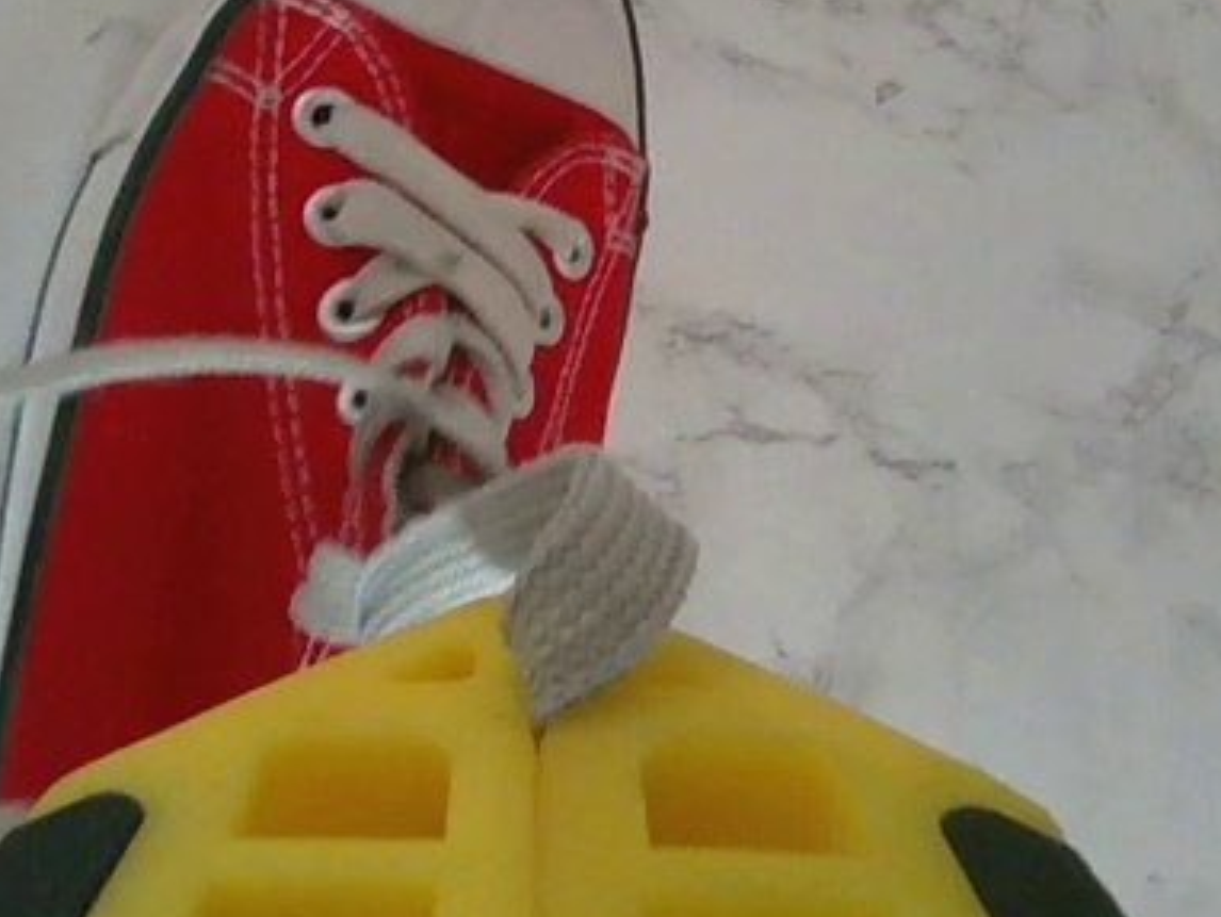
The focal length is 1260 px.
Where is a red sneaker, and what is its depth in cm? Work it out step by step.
Pixel: (381, 161)
Opposite edges: (41, 300), (605, 399)
Span in pixels = sqrt((605 - 41)^2 + (399 - 300)^2) = 573 px
Actual span: about 8.8 cm
Distance = focal length * actual span / span in pixels = 1260 * 8.8 / 573 = 19.4 cm
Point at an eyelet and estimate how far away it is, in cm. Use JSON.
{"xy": [337, 317], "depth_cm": 17.4}
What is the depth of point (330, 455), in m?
0.170
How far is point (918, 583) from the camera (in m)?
0.278
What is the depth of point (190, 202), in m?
0.176
